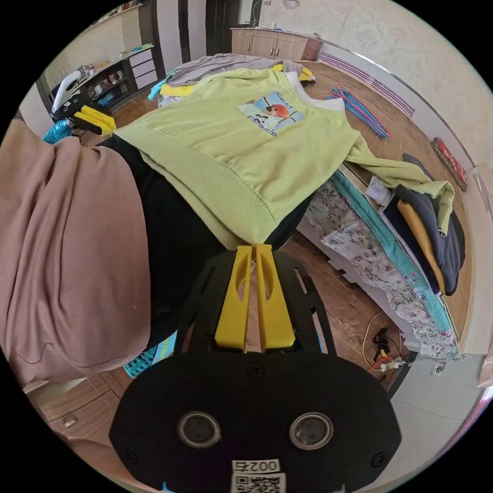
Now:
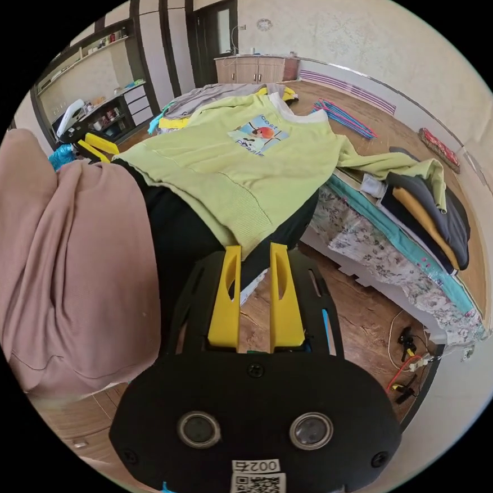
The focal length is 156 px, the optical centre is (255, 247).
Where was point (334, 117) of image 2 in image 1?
[350, 107]
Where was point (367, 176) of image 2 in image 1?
[374, 180]
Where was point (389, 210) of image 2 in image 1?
[390, 220]
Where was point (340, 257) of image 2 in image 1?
[332, 252]
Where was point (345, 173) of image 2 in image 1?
[353, 173]
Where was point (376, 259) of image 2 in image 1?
[366, 262]
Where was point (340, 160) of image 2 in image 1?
[349, 155]
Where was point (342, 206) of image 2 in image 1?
[342, 204]
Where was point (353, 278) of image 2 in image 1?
[340, 273]
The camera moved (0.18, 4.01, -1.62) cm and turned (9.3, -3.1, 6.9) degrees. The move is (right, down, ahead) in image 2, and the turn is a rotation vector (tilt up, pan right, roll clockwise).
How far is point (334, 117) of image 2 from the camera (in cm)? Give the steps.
In image 1: (350, 107)
Lens distortion: too large to triangulate
Depth ~ 62.1 cm
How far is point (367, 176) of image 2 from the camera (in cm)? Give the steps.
In image 1: (374, 180)
Lens distortion: too large to triangulate
Depth ~ 37.4 cm
